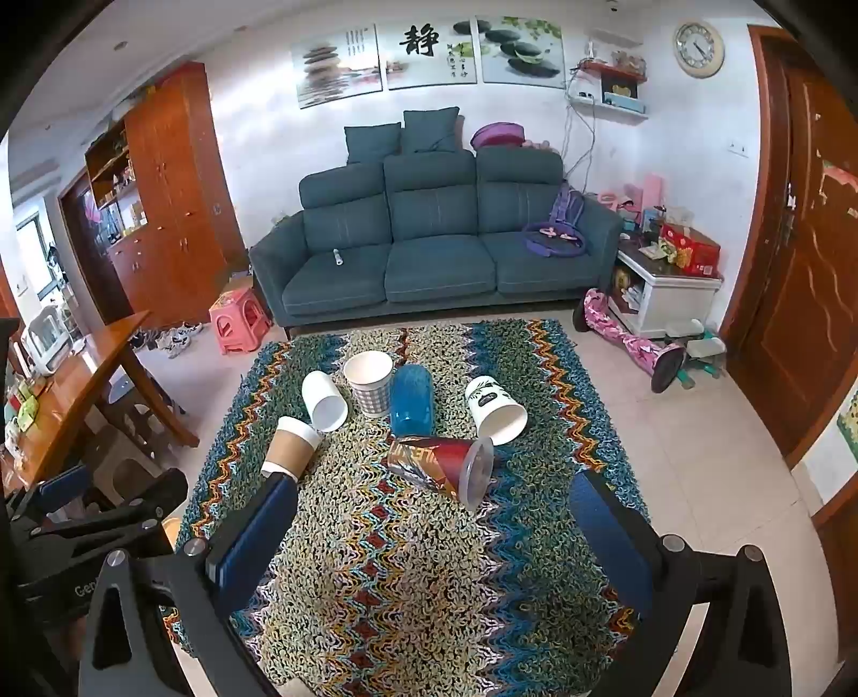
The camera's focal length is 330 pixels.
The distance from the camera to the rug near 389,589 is 30.7cm.
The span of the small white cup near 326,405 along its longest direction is 9.8cm.
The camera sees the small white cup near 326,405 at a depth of 46.3cm.
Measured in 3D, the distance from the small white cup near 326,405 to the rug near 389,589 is 26.9cm.
